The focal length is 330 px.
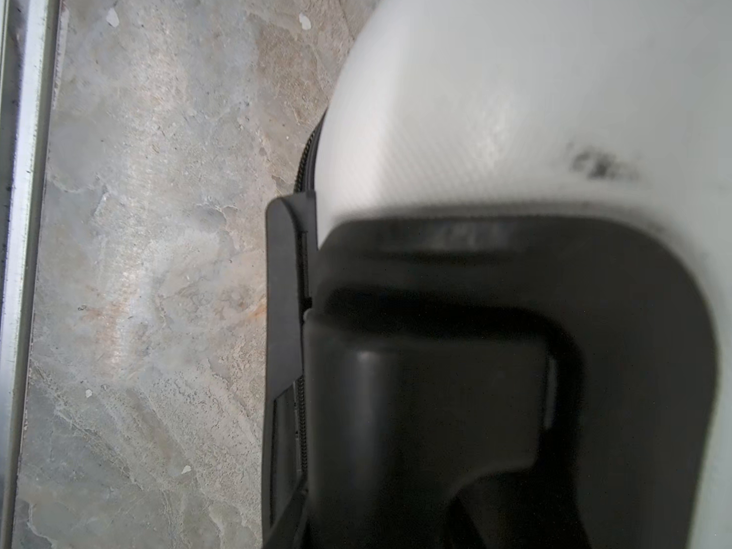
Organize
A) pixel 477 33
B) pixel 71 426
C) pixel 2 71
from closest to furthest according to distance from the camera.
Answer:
1. pixel 477 33
2. pixel 2 71
3. pixel 71 426

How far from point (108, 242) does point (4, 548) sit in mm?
214

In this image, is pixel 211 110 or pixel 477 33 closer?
pixel 477 33

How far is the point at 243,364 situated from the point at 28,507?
0.17 meters

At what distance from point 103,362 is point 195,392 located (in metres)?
0.06

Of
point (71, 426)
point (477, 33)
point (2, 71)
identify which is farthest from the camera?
point (71, 426)

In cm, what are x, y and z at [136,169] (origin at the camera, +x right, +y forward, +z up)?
(-14.9, 22.3, 6.3)

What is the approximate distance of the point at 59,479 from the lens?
231 mm

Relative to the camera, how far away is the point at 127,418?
9.33 inches

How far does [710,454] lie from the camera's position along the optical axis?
58mm

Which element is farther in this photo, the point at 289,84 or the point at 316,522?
the point at 289,84

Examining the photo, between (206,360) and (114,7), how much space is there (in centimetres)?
21.5

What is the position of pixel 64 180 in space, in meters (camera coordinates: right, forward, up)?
(-0.187, 0.215, 0.054)

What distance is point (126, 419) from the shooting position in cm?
23.7

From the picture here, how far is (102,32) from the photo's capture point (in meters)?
0.21

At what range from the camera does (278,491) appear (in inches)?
4.21

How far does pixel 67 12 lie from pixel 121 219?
113 millimetres

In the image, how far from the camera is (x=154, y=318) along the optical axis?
23.5 cm

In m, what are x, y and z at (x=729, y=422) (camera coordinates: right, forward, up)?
(0.068, 0.058, -0.026)

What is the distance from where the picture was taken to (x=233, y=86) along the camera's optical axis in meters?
0.23

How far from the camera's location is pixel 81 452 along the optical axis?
233 mm

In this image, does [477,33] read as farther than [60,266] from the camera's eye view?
No

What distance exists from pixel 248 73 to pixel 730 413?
27.4 cm
